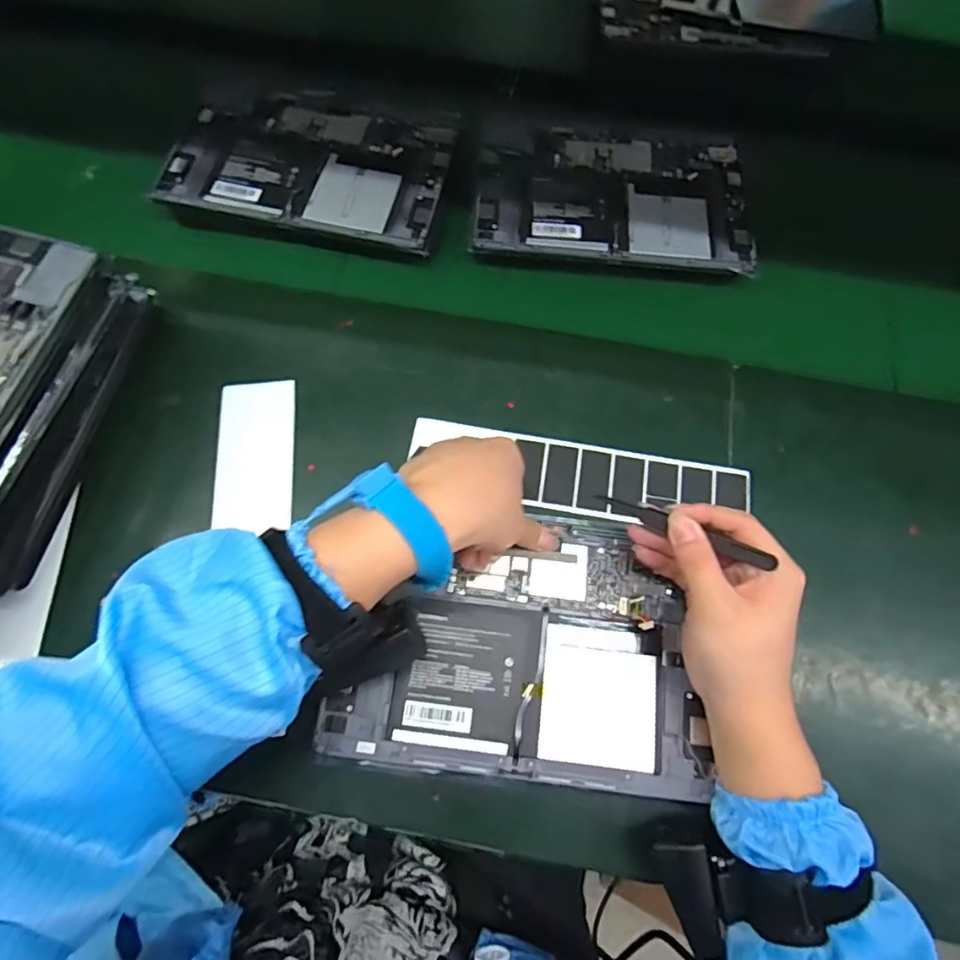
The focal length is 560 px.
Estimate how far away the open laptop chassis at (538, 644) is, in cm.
37.8
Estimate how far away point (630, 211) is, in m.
0.515
